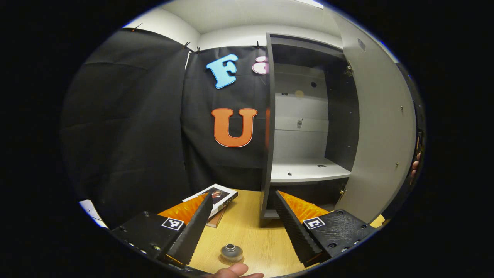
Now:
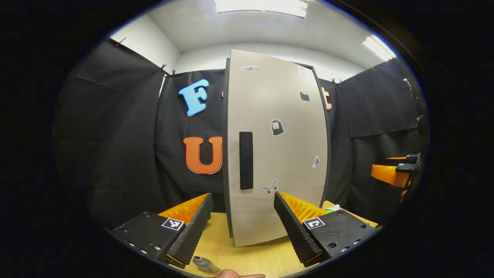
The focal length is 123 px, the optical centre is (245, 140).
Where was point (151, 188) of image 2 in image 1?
[175, 163]
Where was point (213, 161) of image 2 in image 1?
[243, 133]
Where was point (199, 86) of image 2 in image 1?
[227, 60]
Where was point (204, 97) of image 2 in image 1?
[234, 70]
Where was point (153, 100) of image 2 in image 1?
[178, 75]
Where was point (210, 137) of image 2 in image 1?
[241, 109]
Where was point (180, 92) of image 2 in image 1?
[208, 66]
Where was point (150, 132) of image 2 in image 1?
[176, 106]
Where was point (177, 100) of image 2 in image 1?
[204, 73]
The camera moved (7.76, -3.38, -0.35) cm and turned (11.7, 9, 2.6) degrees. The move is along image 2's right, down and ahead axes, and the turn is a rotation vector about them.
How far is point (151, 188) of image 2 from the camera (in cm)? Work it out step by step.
Match in image 1: (175, 163)
Lens distortion: too large to triangulate
Depth by eye ≈ 62.8 cm
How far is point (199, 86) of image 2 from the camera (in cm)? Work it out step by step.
Match in image 1: (227, 60)
Lens distortion: too large to triangulate
Depth by eye ≈ 86.7 cm
